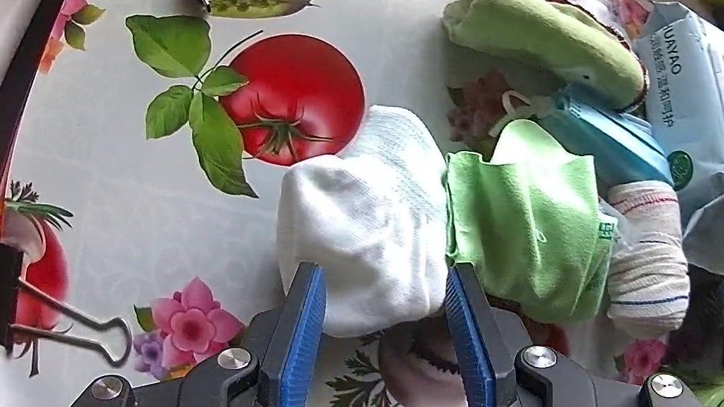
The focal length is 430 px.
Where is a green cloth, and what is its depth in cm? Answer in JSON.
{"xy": [531, 228], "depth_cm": 16.8}
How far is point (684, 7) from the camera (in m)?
0.222
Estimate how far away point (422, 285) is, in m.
0.152
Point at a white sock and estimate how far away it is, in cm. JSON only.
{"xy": [367, 213], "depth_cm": 14.9}
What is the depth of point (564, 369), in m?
0.074
